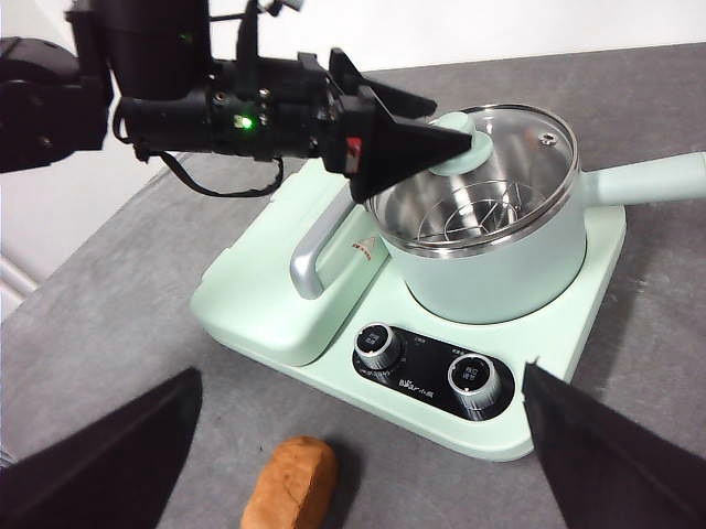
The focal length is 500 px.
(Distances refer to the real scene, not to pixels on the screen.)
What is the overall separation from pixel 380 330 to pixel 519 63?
20.54 inches

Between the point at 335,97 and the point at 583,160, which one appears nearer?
the point at 335,97

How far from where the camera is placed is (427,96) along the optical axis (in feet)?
2.508

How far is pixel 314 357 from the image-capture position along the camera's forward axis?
1.382 feet

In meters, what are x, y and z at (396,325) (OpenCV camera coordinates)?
(0.029, 0.053, 0.418)

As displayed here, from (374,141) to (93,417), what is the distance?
477 mm

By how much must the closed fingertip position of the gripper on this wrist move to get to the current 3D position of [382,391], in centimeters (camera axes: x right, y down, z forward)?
(1.5, 6.9, 25.8)

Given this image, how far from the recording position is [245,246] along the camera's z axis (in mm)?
522

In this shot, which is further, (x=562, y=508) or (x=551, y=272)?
(x=551, y=272)

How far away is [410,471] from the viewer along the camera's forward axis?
389 mm

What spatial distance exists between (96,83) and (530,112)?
11.65 inches

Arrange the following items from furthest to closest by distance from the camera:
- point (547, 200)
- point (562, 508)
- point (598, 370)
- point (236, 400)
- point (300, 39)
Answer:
point (300, 39) → point (236, 400) → point (598, 370) → point (547, 200) → point (562, 508)

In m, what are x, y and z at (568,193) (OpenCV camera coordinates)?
(0.137, -0.046, 0.330)

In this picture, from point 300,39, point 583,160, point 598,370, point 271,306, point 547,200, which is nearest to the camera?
point 547,200

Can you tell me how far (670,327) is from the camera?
38.6 cm

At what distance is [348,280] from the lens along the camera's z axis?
43.9 cm

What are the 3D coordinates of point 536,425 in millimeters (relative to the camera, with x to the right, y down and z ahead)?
(39, 37, 112)

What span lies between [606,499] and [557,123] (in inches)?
12.95

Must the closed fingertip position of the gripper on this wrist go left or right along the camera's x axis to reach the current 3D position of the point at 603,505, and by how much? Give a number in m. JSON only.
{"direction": "right", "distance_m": 0.042}

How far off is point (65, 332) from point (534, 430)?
29.61 inches

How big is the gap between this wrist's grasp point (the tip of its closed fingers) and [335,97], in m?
0.226

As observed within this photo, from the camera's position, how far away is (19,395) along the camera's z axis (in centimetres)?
65.1

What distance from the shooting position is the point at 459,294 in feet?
1.199

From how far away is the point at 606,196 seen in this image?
352mm

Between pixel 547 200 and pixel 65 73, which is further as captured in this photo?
pixel 547 200

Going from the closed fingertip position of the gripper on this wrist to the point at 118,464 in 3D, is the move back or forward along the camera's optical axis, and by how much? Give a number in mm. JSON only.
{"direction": "back", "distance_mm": 36}

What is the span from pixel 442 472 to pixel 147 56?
13.45 inches
